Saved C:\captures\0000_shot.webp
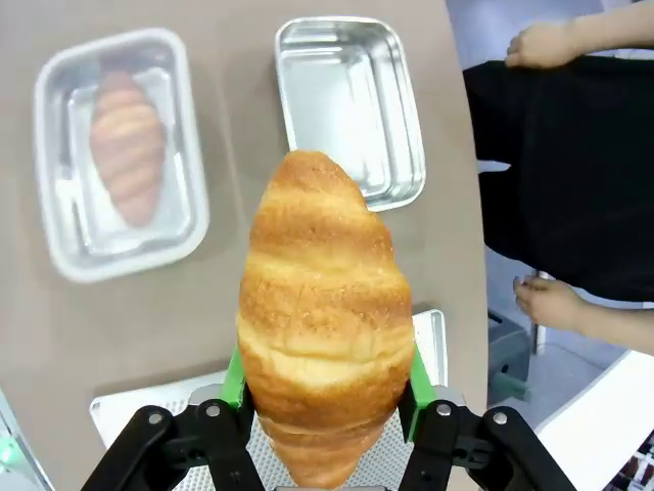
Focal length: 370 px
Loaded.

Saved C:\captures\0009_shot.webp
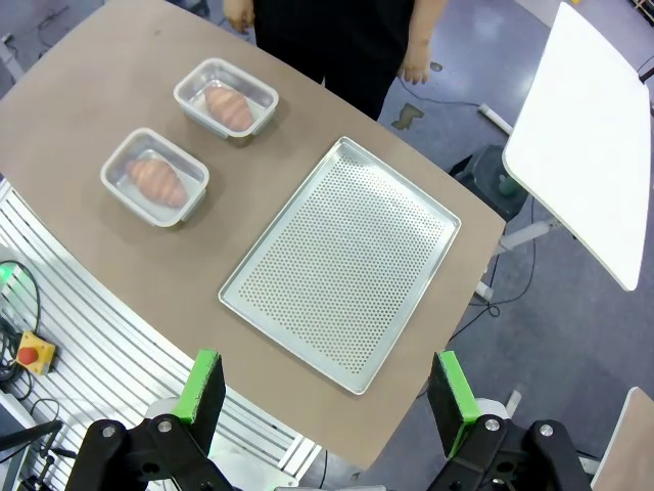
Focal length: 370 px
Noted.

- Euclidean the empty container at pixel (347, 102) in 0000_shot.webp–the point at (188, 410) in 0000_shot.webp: 34.6 centimetres.
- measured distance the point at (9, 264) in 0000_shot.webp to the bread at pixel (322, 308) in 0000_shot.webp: 34.9 centimetres.
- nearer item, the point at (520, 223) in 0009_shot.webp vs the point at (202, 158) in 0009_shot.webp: The point at (202, 158) in 0009_shot.webp.
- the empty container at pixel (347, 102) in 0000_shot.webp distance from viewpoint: 37.0 centimetres.
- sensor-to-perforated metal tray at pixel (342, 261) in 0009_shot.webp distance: 67.6 centimetres.
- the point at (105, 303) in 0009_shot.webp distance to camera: 70.3 centimetres.
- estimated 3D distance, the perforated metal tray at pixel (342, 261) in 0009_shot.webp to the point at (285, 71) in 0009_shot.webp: 44.3 centimetres.
